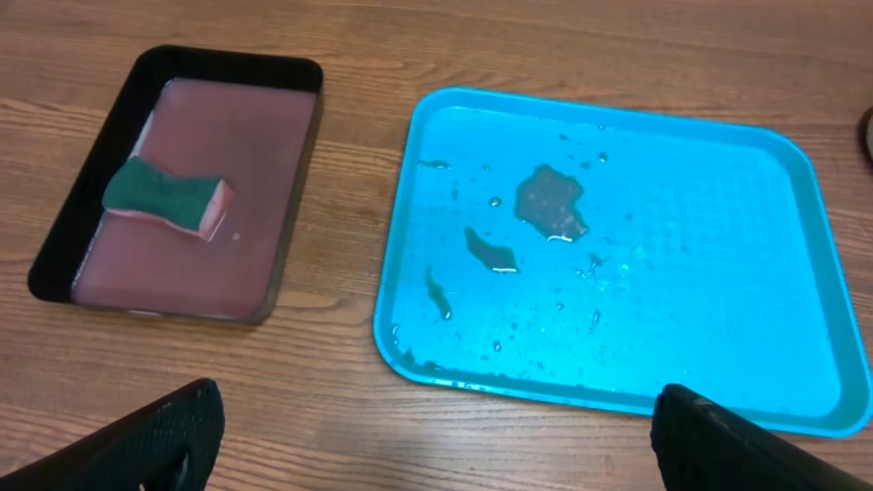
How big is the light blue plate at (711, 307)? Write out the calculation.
Physical size ~ 40.7 cm
Edges: (391, 229), (846, 291)
Apparent size = sqrt((846 - 391)**2 + (291 - 229)**2) = 459 px
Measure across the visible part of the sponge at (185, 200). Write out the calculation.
Physical size ~ 9.8 cm
Edges: (112, 180), (226, 212)
Apparent size = sqrt((226 - 112)**2 + (212 - 180)**2) = 118 px
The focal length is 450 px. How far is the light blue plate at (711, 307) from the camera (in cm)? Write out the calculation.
Depth = focal length * physical size / apparent size = 450 * 40.7 / 459 = 39.9 cm
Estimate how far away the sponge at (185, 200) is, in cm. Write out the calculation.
Depth = focal length * physical size / apparent size = 450 * 9.8 / 118 = 37.4 cm
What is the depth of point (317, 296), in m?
0.382
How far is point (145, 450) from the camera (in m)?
0.070
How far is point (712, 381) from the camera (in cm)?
36.6
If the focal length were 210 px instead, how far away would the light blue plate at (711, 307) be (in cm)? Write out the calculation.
Depth = focal length * physical size / apparent size = 210 * 40.7 / 459 = 18.6 cm
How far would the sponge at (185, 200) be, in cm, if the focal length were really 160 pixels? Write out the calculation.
Depth = focal length * physical size / apparent size = 160 * 9.8 / 118 = 13.3 cm
